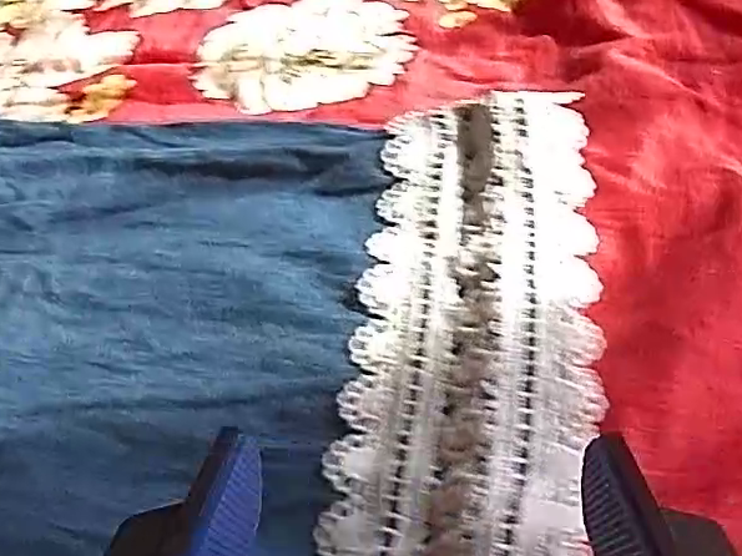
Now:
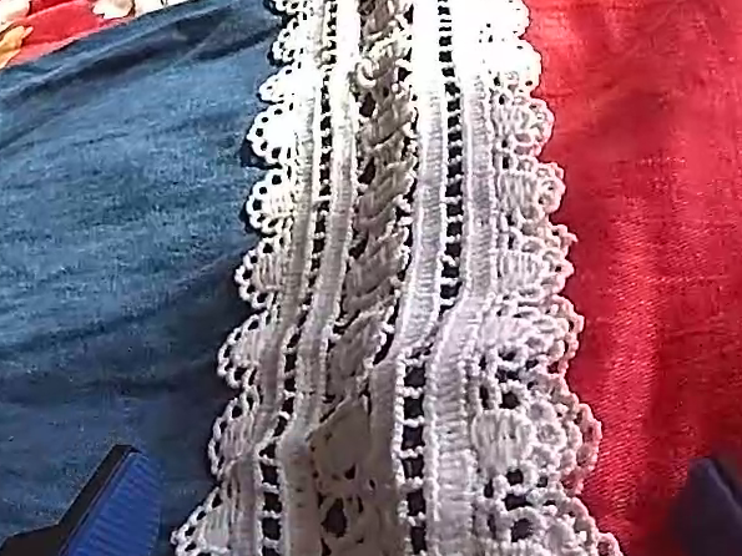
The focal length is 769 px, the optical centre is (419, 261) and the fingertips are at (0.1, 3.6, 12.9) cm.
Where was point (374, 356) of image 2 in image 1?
[469, 510]
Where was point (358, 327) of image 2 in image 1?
[453, 481]
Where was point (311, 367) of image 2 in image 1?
[412, 498]
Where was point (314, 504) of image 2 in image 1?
out of view
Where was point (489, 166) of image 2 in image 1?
[552, 373]
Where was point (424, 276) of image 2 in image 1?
[504, 453]
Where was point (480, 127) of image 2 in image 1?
[549, 339]
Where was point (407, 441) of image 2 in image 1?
out of view
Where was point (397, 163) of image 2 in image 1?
[484, 351]
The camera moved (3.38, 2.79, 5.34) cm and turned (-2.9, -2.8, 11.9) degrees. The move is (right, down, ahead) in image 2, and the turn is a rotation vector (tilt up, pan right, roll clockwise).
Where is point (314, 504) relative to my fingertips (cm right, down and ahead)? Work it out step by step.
Match in image 1: out of view, so can't triangulate
Estimated depth ≈ 11.5 cm
Right of the camera ≈ -1.6 cm
Down from the camera ≈ 3.8 cm
Offset = (right, down, depth) - fingertips = (-1.6, 3.8, 11.5) - (0.1, 3.6, 12.9) = (-1.7, 0.2, -1.4) cm
Between the fingers? yes
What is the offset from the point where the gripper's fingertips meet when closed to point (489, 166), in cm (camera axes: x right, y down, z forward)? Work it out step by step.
Match in image 1: (552, 373)
Lens distortion: small
Corrected for the turn = (552, 373) rotated by (2.9, 2.8, -11.9) degrees = (606, 301)
Parallax in y = 301 - 166 = 135 px
Pixels from centre = 301 - 261 = 40 px
Depth = (focal length * move down - pixels from centre * move ahead) / parallax = (769 * 2.79 - 40 * 5.34) / 135 = (2145.51 - 213.6) / 135 = 1931.91 / 135 = 14.3 cm
Right of the camera = (x - centre x) * depth / focal length = (489 - 419) * 14.3 / 769 = 1.3 cm
Down from the camera = (y - centre y) * depth / focal length = (166 - 261) * 14.3 / 769 = -1.8 cm
Offset = (right, down, depth) - fingertips = (1.3, -1.8, 14.3) - (0.1, 3.6, 12.9) = (1.2, -5.4, 1.4) cm
Between the fingers? no
